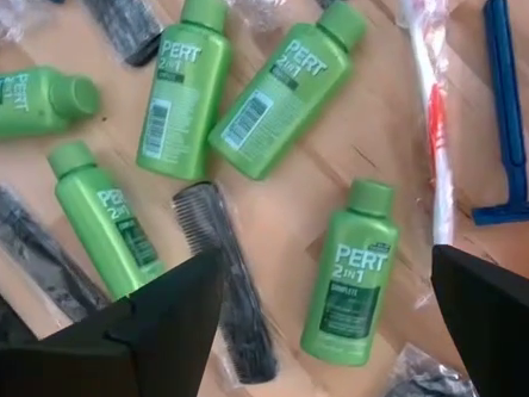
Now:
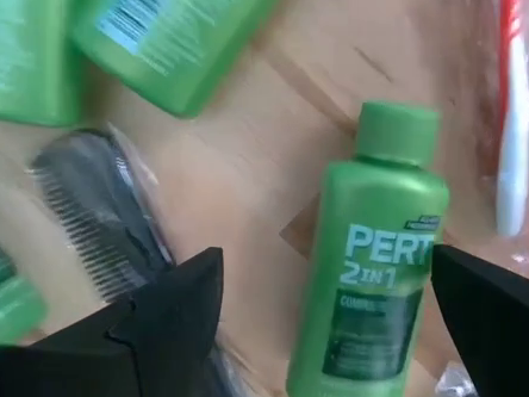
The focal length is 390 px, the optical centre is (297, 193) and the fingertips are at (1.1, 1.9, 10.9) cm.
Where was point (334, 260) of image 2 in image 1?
[329, 263]
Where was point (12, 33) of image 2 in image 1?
[182, 137]
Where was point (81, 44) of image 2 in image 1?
[211, 142]
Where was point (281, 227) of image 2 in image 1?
[307, 245]
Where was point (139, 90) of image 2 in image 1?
[236, 166]
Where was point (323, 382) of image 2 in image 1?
[320, 335]
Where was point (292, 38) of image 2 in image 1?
[319, 141]
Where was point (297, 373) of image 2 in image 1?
[307, 330]
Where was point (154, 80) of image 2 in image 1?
[244, 163]
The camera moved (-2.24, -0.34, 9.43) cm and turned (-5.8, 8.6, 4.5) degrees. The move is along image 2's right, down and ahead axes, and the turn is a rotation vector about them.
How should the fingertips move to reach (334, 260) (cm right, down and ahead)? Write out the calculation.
Match in image 1: (329, 263)
Lens distortion: small
With the camera's turn undone = (329, 263) rotated by (5.8, -8.6, -4.5) degrees = (274, 222)
Parallax in x = 274 - 334 = -60 px
Pixels from centre = 274 - 297 = -23 px
Depth = (focal length × move right - pixels from centre × move ahead) / parallax = (390 × (-2.24) - (-23) × 9.43) / (-60) = (-873.6 - (-216.89)) / (-60) = -656.71 / (-60) = 10.9 cm
Right of the camera = (x - centre x) × depth / focal length = (334 - 297) × 10.9 / 390 = 1.0 cm
Down from the camera = (y - centre y) × depth / focal length = (260 - 193) × 10.9 / 390 = 1.9 cm
Offset = (right, down, depth) - fingertips = (1.0, 1.9, 10.9) - (1.1, 1.9, 10.9) = (-0.1, 0.0, 0.0) cm
Would closing now pinch that exact spot? yes
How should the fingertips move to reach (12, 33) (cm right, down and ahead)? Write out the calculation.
Match in image 1: (182, 137)
Lens distortion: small
With the camera's turn undone = (182, 137) rotated by (5.8, -8.6, -4.5) degrees = (106, 104)
Parallax in x = 106 - 12 = 94 px
Pixels from centre = 106 - 297 = -191 px
Depth = (focal length × move right - pixels from centre × move ahead) / parallax = (390 × (-2.24) - (-191) × 9.43) / 94 = (-873.6 - (-1801.13)) / 94 = 927.53 / 94 = 9.9 cm
Right of the camera = (x - centre x) × depth / focal length = (12 - 297) × 9.9 / 390 = -7.2 cm
Down from the camera = (y - centre y) × depth / focal length = (33 - 193) × 9.9 / 390 = -4.1 cm
Offset = (right, down, depth) - fingertips = (-7.2, -4.1, 9.9) - (1.1, 1.9, 10.9) = (-8.3, -6.0, -1.0) cm
Would closing now pinch that exact spot? no
